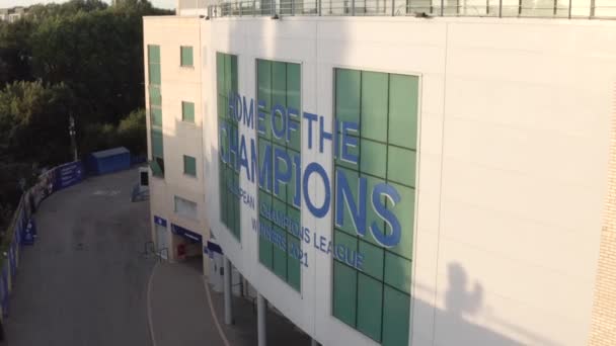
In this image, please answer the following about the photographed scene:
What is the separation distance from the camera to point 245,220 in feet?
85.8

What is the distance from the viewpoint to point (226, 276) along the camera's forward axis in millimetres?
32375

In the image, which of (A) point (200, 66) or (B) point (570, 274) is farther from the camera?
(A) point (200, 66)

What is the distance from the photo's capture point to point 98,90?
7975 cm

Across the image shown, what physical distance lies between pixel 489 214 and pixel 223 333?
1911cm

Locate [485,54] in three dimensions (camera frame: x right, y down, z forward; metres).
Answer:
(3.63, -2.43, 14.94)

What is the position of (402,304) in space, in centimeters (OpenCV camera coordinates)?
(234, 325, 1809)

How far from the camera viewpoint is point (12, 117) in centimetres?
6303

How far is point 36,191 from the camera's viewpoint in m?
53.8

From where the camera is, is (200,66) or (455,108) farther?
(200,66)

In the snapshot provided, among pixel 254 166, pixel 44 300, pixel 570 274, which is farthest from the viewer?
pixel 44 300

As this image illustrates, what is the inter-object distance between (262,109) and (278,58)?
2044mm

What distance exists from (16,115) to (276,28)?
4788cm

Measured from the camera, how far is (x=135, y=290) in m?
36.8

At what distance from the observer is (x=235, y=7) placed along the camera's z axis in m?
27.9

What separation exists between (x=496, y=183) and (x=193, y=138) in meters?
24.9

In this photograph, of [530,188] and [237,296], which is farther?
[237,296]

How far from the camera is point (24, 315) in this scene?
110 feet

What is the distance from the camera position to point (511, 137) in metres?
14.8

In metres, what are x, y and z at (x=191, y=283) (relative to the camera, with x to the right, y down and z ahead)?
(-5.99, 5.73, 37.78)

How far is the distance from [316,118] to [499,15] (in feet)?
20.5

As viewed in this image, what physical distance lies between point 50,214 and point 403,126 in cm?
4006

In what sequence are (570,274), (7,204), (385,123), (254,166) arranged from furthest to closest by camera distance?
1. (7,204)
2. (254,166)
3. (385,123)
4. (570,274)
